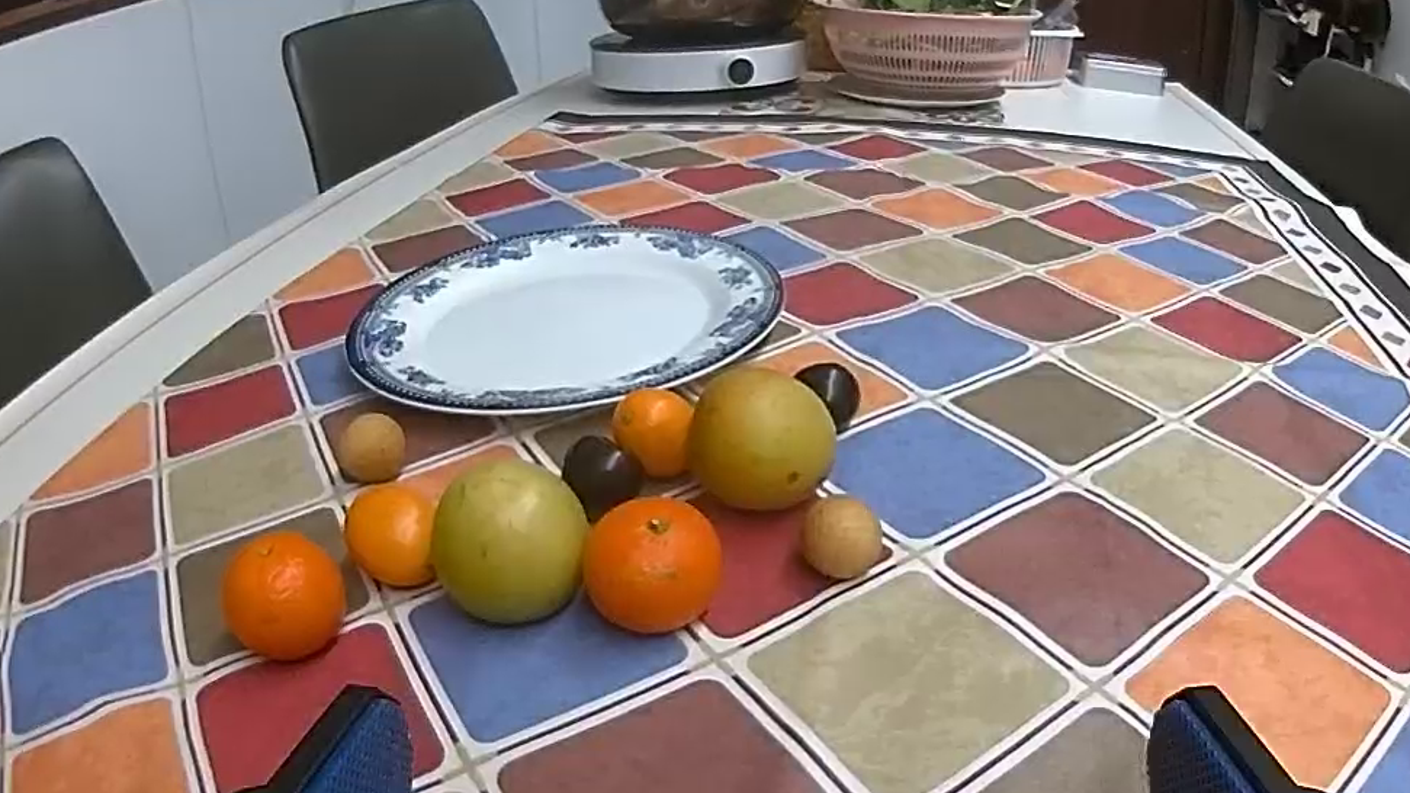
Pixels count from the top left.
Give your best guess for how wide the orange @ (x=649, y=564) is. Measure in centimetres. It measures about 3.9 cm.
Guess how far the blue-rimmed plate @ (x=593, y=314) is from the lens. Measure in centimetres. Looks like 44.2 cm.
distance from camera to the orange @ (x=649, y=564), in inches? Roughly 9.6 in.
